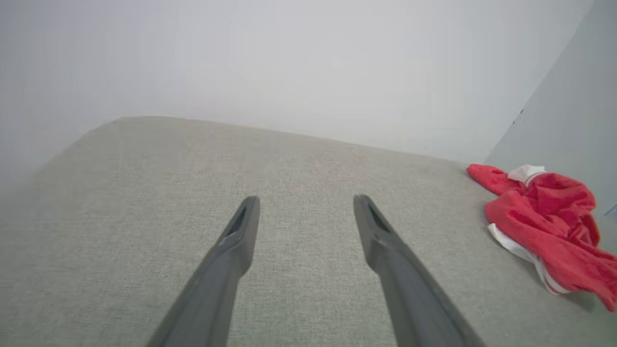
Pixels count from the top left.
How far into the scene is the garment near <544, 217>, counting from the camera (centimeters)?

About 32.3 cm from the camera.

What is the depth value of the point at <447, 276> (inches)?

Maybe 10.0 in.

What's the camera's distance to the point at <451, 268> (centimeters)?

26.4 cm or so.

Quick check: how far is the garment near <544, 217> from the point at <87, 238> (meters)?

That's roughly 0.556 m.

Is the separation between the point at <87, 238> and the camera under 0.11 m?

Nope.

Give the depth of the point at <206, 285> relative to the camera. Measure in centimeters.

Looks like 6.4 cm.

